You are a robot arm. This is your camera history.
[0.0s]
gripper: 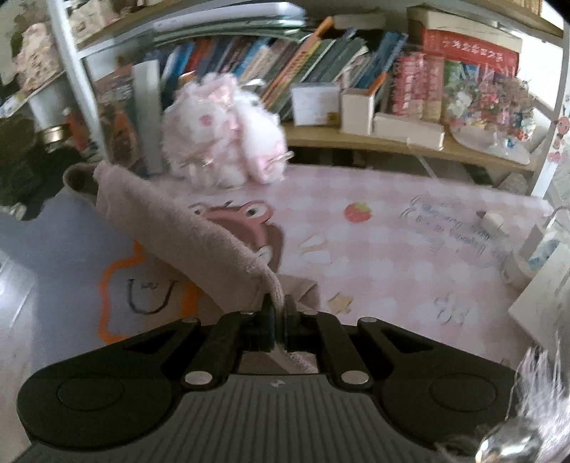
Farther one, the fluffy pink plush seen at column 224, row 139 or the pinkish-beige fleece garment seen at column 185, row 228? fluffy pink plush
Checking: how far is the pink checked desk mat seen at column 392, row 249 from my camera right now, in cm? 29.8
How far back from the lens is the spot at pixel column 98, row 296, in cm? 28.7
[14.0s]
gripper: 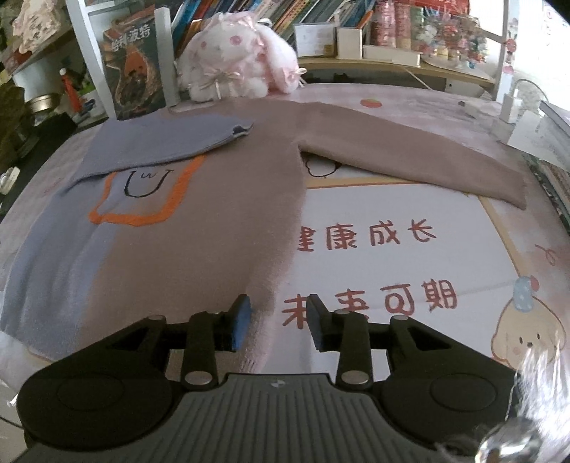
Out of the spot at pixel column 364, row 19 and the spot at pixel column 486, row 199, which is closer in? spot at pixel column 486, row 199
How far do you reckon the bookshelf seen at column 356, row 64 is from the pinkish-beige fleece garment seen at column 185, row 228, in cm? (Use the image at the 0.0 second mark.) 39.2
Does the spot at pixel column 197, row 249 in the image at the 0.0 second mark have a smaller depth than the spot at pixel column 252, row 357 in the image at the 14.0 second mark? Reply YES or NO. NO.
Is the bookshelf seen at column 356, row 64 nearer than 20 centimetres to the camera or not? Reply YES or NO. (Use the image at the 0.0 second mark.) NO.
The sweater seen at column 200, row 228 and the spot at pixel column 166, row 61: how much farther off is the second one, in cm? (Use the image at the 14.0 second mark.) 17.6
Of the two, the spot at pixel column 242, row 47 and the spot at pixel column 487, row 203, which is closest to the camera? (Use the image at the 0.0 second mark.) spot at pixel column 487, row 203
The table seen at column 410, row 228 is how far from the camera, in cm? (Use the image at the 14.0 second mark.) 21.3
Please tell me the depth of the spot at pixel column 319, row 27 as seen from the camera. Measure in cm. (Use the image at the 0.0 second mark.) 33.9
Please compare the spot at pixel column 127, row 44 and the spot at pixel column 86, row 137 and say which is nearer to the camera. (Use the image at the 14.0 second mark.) spot at pixel column 127, row 44
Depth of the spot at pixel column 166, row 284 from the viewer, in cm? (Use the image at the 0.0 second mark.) 29.6
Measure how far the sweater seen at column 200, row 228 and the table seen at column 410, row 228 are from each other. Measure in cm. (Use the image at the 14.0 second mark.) 18.6
